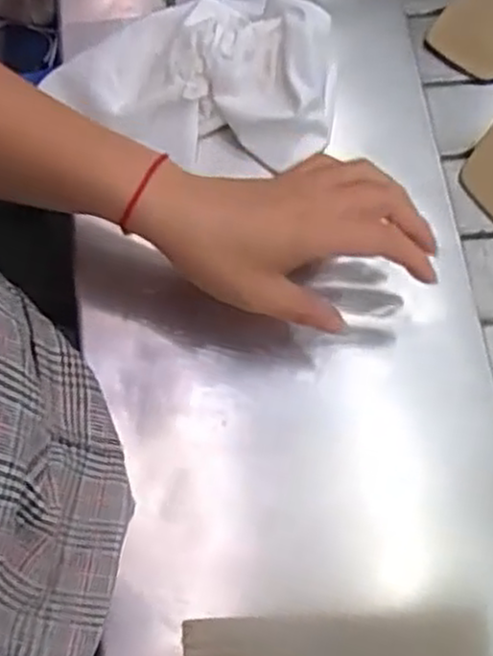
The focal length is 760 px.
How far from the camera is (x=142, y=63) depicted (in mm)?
499

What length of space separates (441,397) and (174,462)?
0.167 metres

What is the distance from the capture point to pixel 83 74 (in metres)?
0.499

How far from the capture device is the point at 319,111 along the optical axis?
50.6cm

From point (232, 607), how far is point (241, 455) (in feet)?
0.279

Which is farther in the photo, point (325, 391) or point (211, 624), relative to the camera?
point (325, 391)

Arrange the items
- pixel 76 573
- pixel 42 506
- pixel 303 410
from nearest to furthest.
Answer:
pixel 42 506 < pixel 76 573 < pixel 303 410

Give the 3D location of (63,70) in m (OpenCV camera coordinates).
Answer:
(-0.122, -0.171, 0.500)

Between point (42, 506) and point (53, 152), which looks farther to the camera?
point (53, 152)

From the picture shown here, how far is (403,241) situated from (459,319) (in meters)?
0.098

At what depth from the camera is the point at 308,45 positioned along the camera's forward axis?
492 mm

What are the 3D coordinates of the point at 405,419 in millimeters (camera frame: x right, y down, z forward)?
(93, 55, 468)

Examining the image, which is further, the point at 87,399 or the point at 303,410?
the point at 303,410

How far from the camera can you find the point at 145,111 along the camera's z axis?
50.0cm

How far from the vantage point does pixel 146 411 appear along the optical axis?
17.73 inches

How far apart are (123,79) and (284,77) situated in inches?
4.13

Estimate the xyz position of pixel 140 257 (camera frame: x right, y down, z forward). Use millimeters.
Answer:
(-73, -48, 513)

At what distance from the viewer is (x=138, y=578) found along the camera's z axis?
16.35 inches

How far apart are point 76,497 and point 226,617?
10.5 cm

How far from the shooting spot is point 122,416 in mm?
448

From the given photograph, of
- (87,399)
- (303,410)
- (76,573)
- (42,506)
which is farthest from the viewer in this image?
(303,410)

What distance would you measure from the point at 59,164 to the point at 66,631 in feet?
0.789

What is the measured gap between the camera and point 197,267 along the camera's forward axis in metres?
0.412
